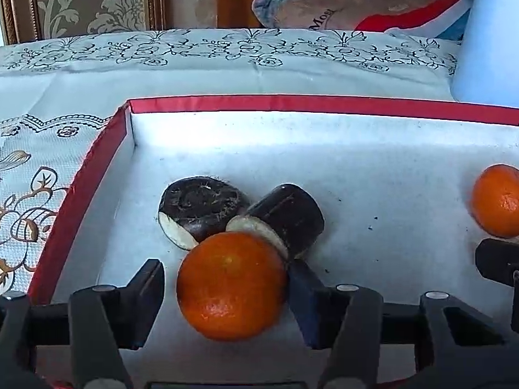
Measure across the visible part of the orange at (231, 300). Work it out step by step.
True size ~ 4.2 cm
Edge pixels: (231, 232), (231, 340)
Size in the image = 340 - 232 = 108 px
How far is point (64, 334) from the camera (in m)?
0.093
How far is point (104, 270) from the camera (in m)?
0.187
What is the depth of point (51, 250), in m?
0.158
